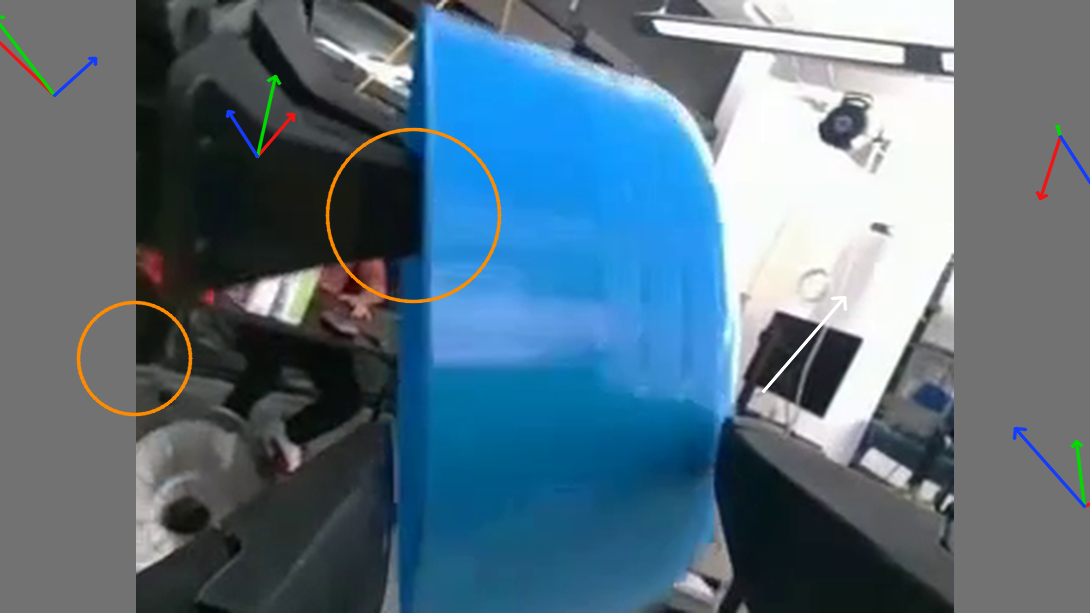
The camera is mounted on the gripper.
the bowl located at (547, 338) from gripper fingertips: 1.9 cm
